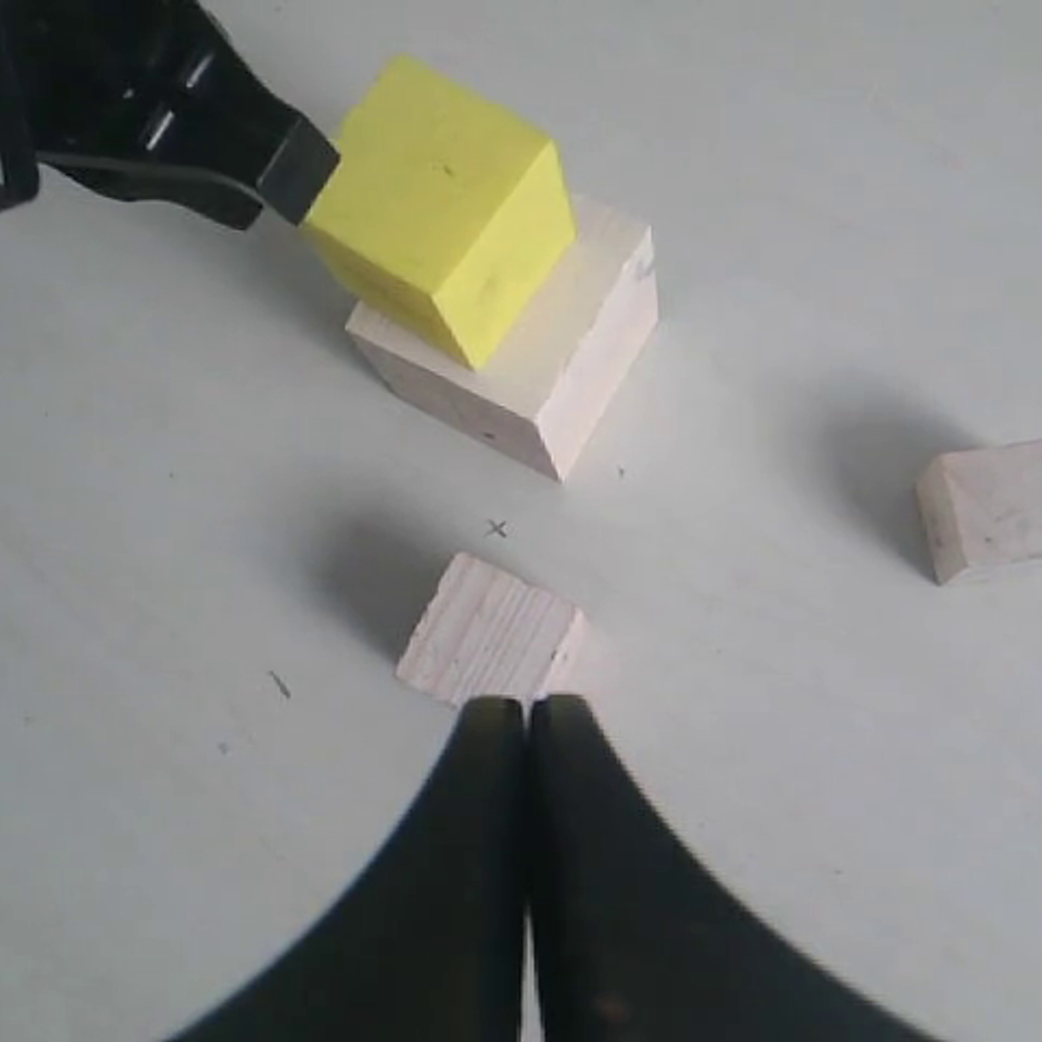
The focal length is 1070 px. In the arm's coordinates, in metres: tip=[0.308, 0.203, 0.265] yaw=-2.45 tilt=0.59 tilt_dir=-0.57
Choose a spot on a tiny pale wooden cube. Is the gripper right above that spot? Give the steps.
Tiny pale wooden cube: pixel (997, 504)
Spot straight below the gripper: (650, 724)
Gap right in the picture ≈ 0.119 m
Gap up in the picture ≈ 0.076 m
Picture right, in the arm's axes = (cos(yaw), sin(yaw)) = (cos(-2.45), sin(-2.45)) = (-0.770, -0.638)
Picture up, in the arm's axes = (-sin(yaw), cos(yaw)) = (0.638, -0.770)
Move = gap right × picture right + gap up × picture up = 0.119 × (-0.770, -0.638) + 0.076 × (0.638, -0.770) = (-0.043, -0.134) m
Target = tip + move = (0.308, 0.203) + (-0.043, -0.134) = (0.265, 0.069) m
Length of the move = √((-0.043)² + (-0.134)²) = 0.141 m
Lined up (within 0.02 m)? 0.141 ≥ 0.02, so no
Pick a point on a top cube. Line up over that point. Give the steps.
Top cube: pixel (441, 218)
Spot straight below the gripper: (650, 724)
Gap right in the picture ≈ -0.051 m
Gap up in the picture ≈ 0.144 m
Picture right, in the arm's axes = (cos(yaw), sin(yaw)) = (cos(-2.45), sin(-2.45)) = (-0.770, -0.638)
Picture up, in the arm's axes = (-sin(yaw), cos(yaw)) = (0.638, -0.770)
Move = gap right × picture right + gap up × picture up = -0.051 × (-0.770, -0.638) + 0.144 × (0.638, -0.770) = (0.131, -0.078) m
Target = tip + move = (0.308, 0.203) + (0.131, -0.078) = (0.439, 0.125) m
Length of the move = √(0.131² + (-0.078)²) = 0.152 m
Lined up to begin with (within 0.02 m)? 0.152 ≥ 0.02, so no
